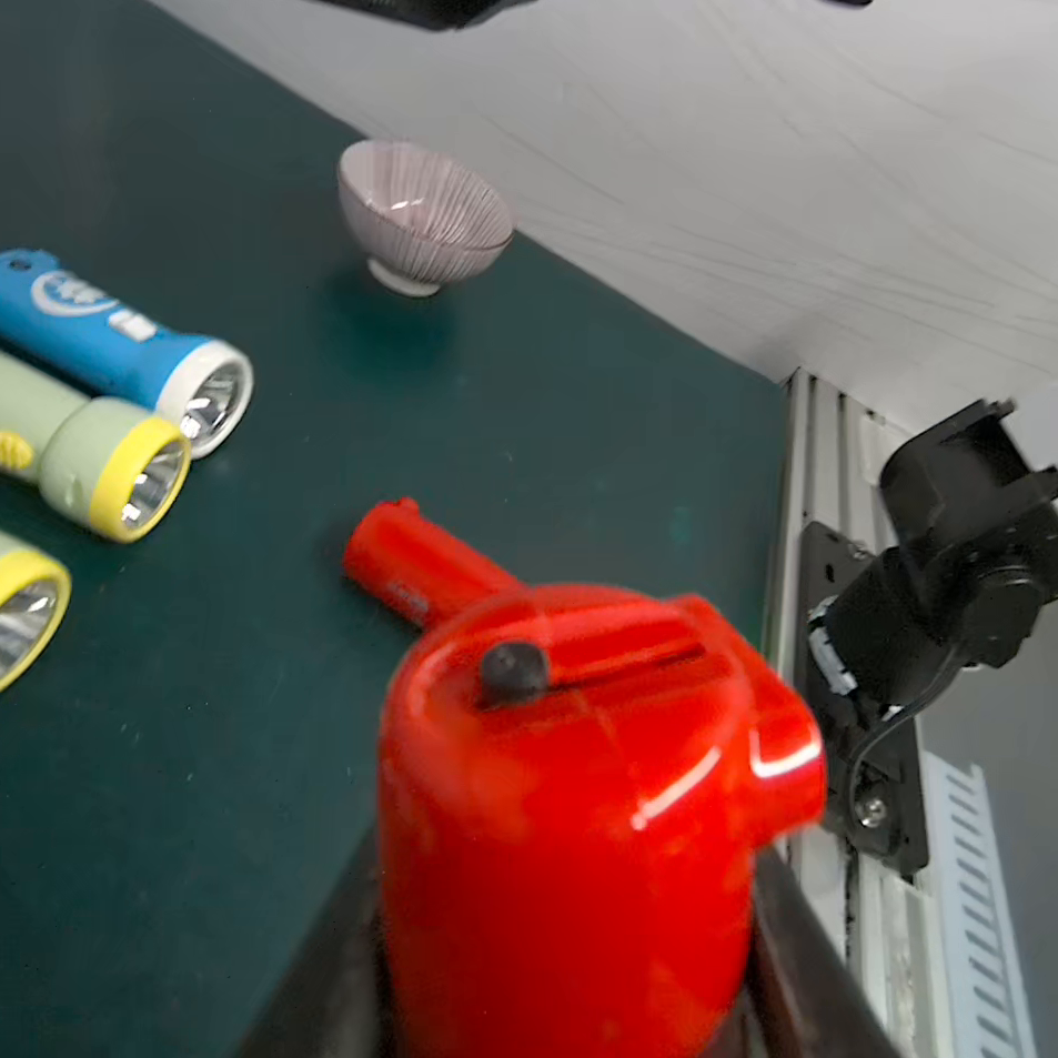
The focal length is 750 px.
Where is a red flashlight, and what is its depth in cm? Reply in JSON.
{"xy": [600, 744], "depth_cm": 6.3}
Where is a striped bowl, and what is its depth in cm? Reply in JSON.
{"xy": [400, 179], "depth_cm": 50.8}
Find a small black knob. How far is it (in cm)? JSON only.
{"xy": [517, 669], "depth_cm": 6.8}
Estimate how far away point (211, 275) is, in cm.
43.6
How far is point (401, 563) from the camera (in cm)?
31.3
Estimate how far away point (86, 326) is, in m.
0.31
